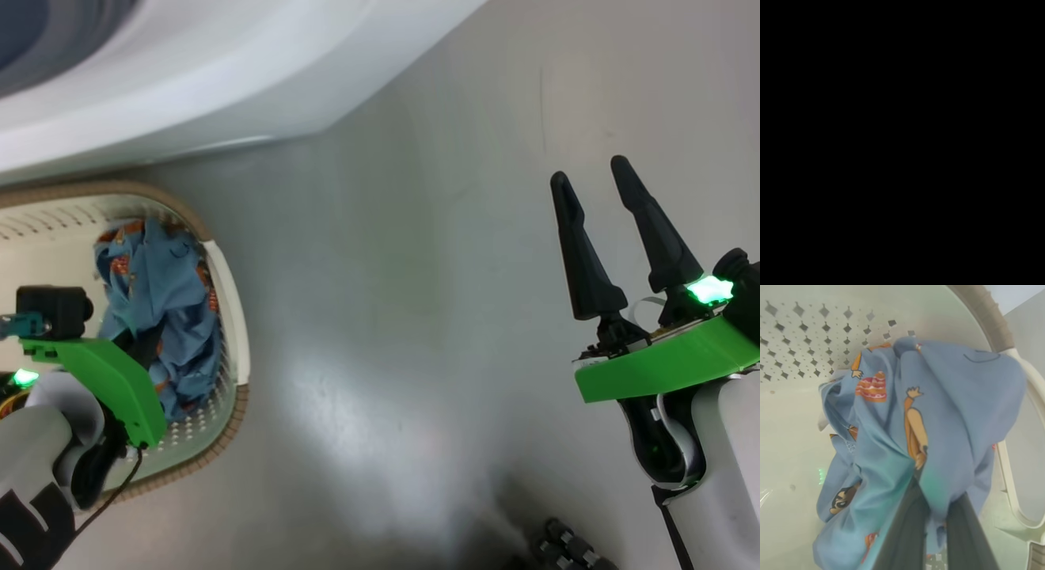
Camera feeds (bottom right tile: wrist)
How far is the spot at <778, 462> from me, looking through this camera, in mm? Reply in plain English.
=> The distance from the camera to the spot at <778, 462> is 204 millimetres.
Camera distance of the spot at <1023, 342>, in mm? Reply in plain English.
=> Seen from the camera, the spot at <1023, 342> lies at a depth of 309 millimetres.
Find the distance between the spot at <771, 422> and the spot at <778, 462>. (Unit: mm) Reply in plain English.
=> Taking depth into account, the spot at <771, 422> and the spot at <778, 462> are 38 millimetres apart.
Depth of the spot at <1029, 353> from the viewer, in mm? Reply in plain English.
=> Along the camera's viewing axis, the spot at <1029, 353> is 313 millimetres out.
